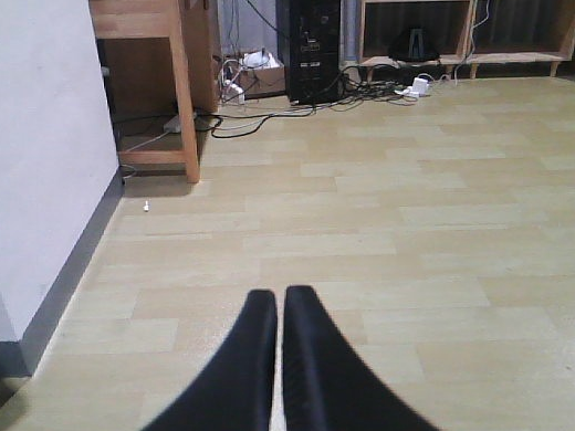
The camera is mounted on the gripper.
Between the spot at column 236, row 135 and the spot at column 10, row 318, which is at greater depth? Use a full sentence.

From the camera's viewpoint, the farther of the spot at column 236, row 135 and the spot at column 10, row 318 is the spot at column 236, row 135.

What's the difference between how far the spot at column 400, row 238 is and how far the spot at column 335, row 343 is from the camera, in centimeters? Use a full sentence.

Compared with the spot at column 335, row 343, the spot at column 400, row 238 is farther from the lens by 166 centimetres.

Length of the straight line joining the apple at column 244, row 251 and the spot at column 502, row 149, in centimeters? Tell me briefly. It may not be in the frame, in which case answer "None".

None

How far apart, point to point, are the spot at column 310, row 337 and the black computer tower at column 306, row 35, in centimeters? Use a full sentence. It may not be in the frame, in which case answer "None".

The distance from the spot at column 310, row 337 to the black computer tower at column 306, row 35 is 260 centimetres.

